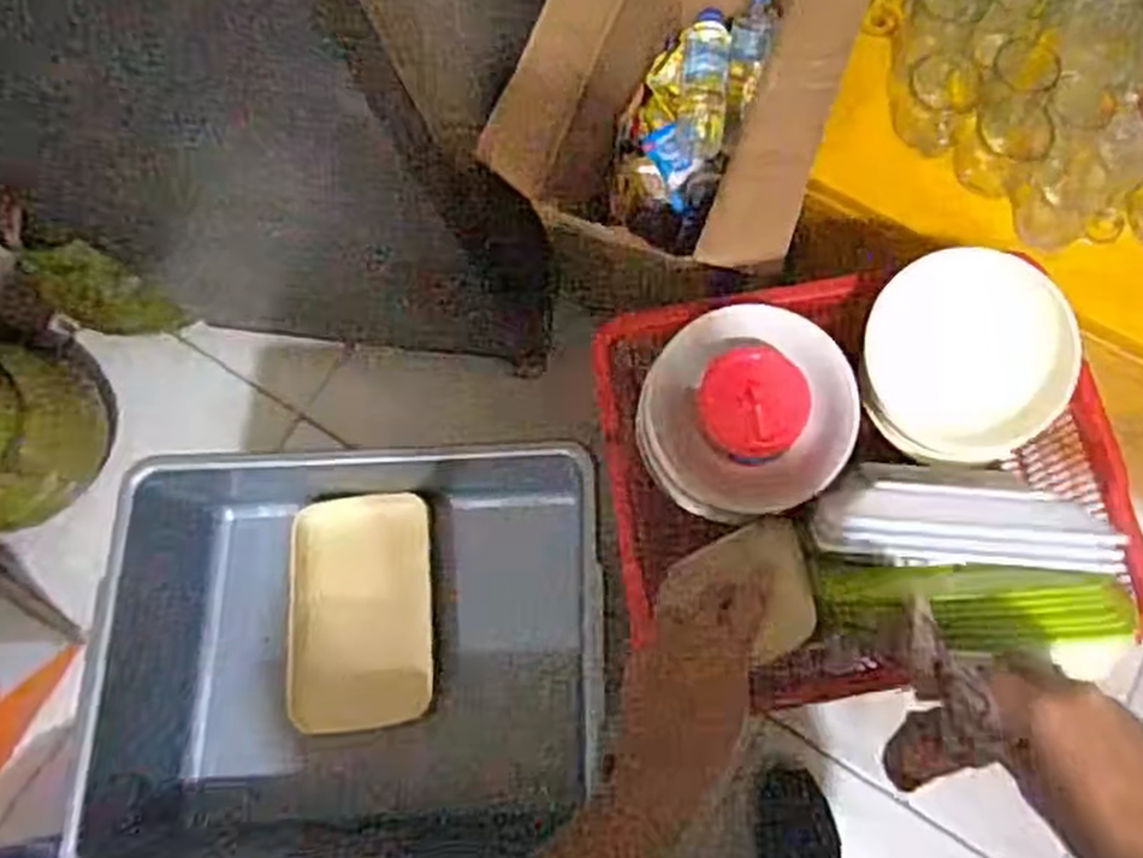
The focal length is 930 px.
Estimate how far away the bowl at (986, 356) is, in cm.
71.6
